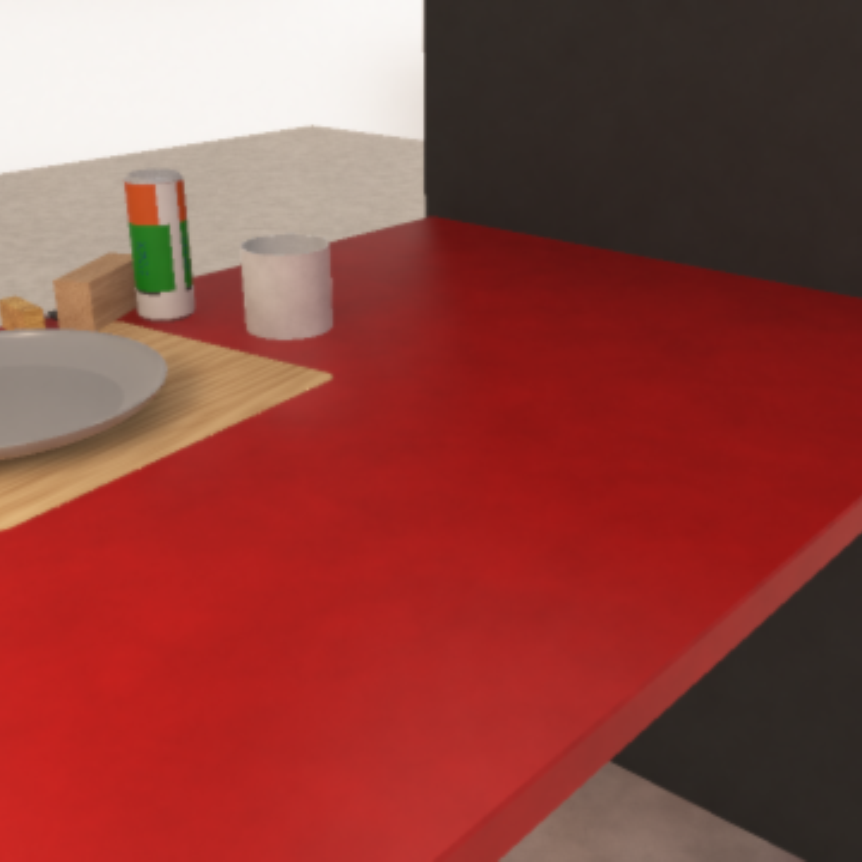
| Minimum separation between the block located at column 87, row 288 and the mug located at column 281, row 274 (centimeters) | 10.8 |
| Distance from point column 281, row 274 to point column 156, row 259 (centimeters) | 12.8 |
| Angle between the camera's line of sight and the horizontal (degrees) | 23 |
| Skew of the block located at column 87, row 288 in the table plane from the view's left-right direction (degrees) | 76 |
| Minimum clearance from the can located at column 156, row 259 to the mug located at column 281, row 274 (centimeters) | 4.8 |
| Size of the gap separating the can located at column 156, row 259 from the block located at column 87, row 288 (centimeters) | 1.3 |
